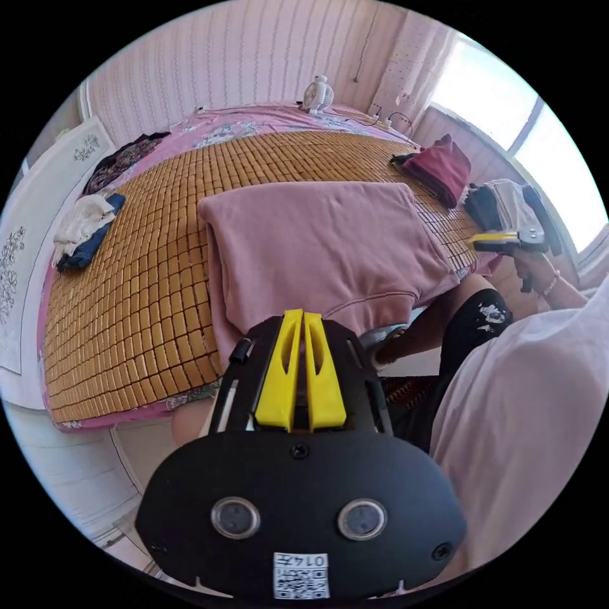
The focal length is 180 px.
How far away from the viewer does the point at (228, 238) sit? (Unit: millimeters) It's 224mm away.
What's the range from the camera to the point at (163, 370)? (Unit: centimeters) About 19.0cm.
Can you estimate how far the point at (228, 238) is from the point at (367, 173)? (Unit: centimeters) approx 43.7cm
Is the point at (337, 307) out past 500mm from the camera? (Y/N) N
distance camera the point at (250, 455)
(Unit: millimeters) Somewhere near 43mm.
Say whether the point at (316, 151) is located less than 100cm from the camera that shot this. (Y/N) Y
